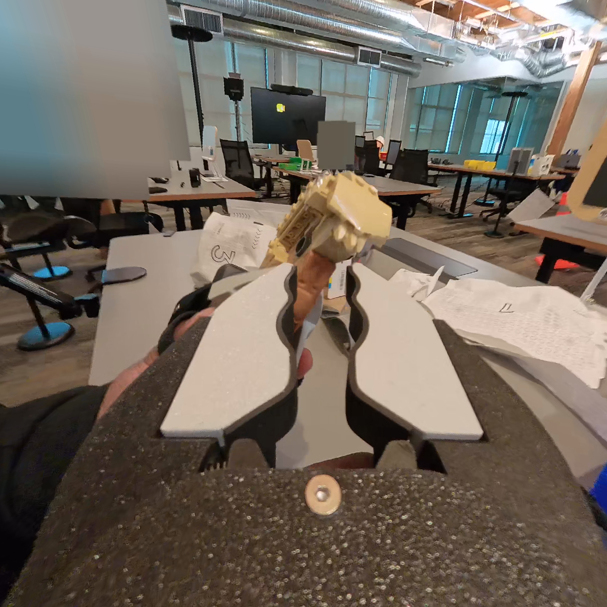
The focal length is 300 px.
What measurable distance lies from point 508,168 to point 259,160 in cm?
345.4

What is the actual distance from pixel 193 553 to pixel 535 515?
56 millimetres

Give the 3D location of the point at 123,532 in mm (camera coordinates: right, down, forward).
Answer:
(-27, 34, 49)

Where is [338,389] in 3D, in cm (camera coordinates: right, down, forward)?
(4.0, 9.2, 32.9)

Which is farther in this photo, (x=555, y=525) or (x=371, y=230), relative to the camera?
(x=371, y=230)

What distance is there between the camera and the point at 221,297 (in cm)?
17.5

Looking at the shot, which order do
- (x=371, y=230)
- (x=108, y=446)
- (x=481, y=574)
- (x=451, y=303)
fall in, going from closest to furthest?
1. (x=481, y=574)
2. (x=108, y=446)
3. (x=371, y=230)
4. (x=451, y=303)

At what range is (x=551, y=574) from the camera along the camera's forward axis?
0.042 m

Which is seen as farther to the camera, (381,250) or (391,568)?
(381,250)

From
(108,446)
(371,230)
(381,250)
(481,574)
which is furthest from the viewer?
(381,250)

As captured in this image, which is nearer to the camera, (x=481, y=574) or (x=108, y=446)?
(x=481, y=574)

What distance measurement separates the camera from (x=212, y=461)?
0.212 feet

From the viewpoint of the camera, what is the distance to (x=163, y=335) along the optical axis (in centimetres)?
20.6

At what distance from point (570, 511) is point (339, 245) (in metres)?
0.110

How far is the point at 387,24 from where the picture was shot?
4.429m

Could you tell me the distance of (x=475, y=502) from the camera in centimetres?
4.9

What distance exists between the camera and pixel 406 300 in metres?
0.101

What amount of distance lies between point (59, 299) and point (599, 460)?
73.8 cm

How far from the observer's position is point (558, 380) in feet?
1.024

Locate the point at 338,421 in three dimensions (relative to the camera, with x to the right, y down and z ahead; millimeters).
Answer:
(36, 112, 293)

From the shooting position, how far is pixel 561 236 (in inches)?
53.58

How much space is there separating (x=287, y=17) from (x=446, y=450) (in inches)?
236.19

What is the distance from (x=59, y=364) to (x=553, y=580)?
202.7cm
